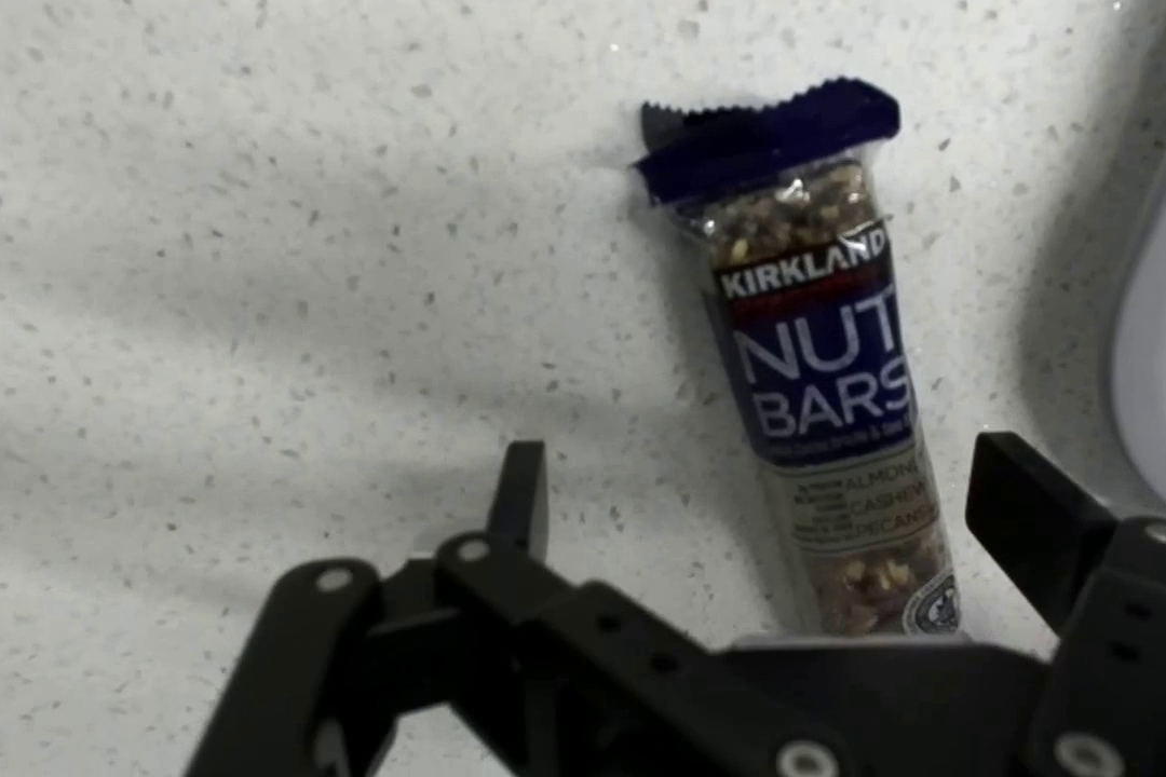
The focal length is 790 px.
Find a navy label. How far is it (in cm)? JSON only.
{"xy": [802, 303], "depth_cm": 14.3}
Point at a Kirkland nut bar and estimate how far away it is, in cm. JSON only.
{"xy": [755, 174], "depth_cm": 13.8}
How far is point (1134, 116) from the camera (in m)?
0.146
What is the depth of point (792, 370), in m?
0.150
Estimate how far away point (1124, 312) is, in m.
0.144
